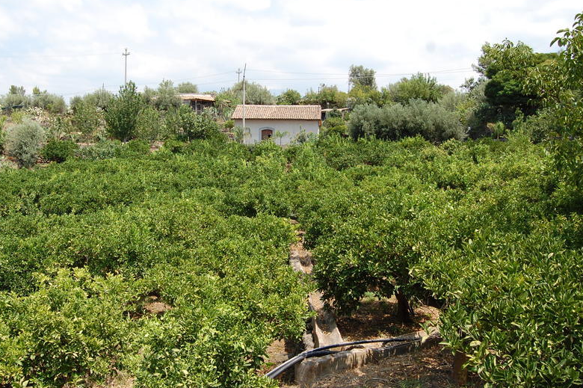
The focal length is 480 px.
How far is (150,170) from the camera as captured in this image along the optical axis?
20.8 meters

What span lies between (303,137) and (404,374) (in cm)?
3185

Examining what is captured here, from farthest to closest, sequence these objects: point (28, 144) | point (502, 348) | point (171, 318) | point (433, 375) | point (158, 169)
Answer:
point (28, 144) > point (158, 169) > point (433, 375) > point (171, 318) > point (502, 348)

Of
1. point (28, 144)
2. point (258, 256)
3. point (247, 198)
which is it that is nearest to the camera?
point (258, 256)

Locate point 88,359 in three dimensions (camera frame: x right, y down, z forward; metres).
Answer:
(-2.07, 1.69, 4.72)

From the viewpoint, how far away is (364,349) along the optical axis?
6458mm

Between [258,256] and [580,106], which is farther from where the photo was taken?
[258,256]

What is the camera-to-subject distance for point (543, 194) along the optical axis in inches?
349

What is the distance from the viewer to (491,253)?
222 inches

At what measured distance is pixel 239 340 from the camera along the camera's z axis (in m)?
4.26

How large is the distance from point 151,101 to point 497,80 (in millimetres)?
35628

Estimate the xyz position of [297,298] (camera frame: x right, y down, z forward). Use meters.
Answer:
(0.07, 1.41, 6.40)

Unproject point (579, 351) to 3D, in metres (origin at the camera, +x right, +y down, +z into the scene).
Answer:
(2.08, 1.15, 3.57)

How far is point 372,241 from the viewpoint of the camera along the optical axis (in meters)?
6.87

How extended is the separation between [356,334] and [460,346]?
3593 millimetres

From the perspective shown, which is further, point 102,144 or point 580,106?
point 102,144

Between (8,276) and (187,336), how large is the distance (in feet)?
18.1

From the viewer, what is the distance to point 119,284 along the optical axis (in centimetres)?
597

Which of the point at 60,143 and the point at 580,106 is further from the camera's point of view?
the point at 60,143

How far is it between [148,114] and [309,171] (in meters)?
17.1

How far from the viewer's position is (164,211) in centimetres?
1104

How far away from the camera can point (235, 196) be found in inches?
548

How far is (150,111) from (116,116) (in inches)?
126
